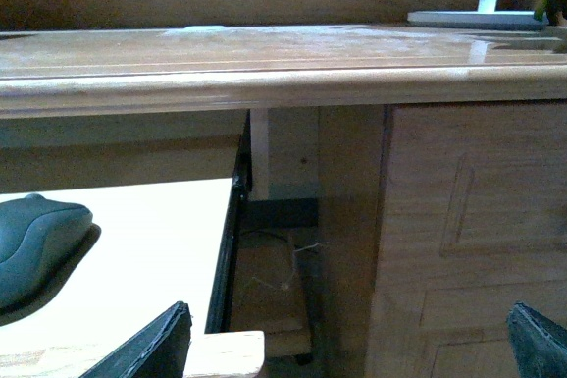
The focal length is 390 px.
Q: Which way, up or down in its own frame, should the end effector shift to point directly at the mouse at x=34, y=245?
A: Down
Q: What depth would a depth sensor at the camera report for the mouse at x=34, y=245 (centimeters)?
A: 19.5 cm
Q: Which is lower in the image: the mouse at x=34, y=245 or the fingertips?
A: The fingertips
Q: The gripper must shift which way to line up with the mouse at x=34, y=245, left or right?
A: Left
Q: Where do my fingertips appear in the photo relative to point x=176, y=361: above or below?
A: Above
